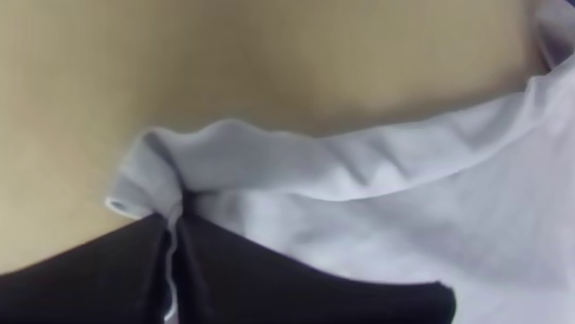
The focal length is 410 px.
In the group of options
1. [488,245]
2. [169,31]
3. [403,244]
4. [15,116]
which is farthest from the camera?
[488,245]

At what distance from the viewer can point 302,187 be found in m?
0.160

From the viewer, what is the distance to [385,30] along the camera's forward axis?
21.7 centimetres

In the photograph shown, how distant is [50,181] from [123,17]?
0.229ft

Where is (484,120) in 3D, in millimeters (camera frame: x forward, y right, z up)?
(238, 128, 22)

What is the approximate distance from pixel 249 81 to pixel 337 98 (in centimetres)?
4.5

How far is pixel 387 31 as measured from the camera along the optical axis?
218 mm

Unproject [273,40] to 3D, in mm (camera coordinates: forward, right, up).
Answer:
(174, -5, 53)

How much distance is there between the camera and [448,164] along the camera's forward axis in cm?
21.0

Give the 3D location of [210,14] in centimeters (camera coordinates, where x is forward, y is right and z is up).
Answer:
(16.1, -3.0, 6.1)

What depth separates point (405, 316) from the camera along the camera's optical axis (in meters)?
0.045

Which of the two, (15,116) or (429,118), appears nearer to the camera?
(15,116)

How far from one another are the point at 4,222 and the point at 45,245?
0.61 inches

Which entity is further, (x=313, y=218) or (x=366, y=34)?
(x=366, y=34)

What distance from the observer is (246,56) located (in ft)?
0.540

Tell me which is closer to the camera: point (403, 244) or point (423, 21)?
point (403, 244)

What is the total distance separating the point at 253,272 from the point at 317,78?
5.17 inches

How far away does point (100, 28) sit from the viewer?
0.441 ft

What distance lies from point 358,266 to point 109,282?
0.132m

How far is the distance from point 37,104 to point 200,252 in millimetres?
89

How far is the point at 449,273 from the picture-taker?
20.0cm

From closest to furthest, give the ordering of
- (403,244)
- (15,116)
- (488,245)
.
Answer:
(15,116)
(403,244)
(488,245)

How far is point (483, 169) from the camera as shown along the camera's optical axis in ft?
0.767
